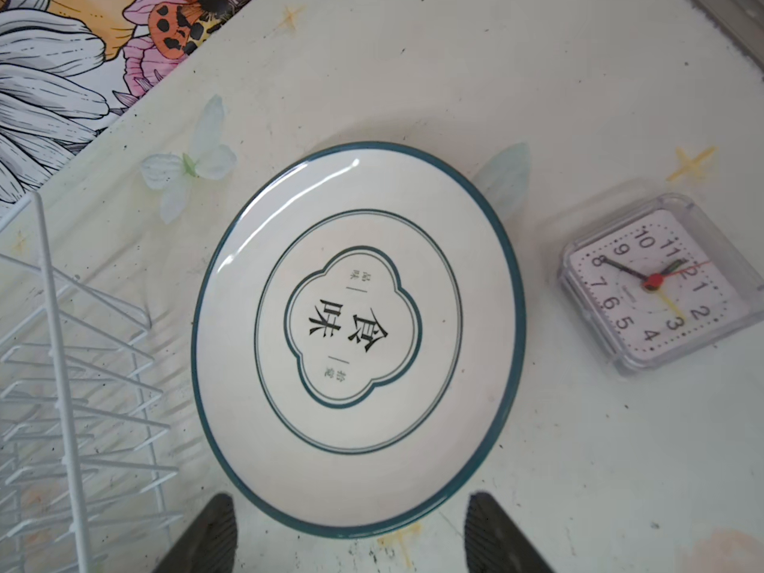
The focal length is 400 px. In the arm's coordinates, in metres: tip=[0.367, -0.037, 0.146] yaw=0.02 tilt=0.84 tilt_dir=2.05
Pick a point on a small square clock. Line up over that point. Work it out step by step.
Small square clock: at (662, 285)
Going straight down, the gripper lands at: (443, 461)
Offset right in the picture ≈ 0.095 m
Offset up in the picture ≈ 0.068 m
Picture right, in the arm's axes = (cos(yaw), sin(yaw)) = (cos(0.02), sin(0.02)) = (1.000, 0.020)
Picture up, in the arm's axes = (-sin(yaw), cos(yaw)) = (-0.020, 1.000)
Move = offset right × picture right + offset up × picture up = 0.095 × (1.000, 0.020) + 0.068 × (-0.020, 1.000) = (0.094, 0.070) m
Target = tip + move = (0.367, -0.037) + (0.094, 0.070) = (0.461, 0.033) m
Distance to move = √(0.094² + 0.070²) = 0.117 m
Lined up to begin with (within 0.02 m)? 0.117 ≥ 0.02, so no
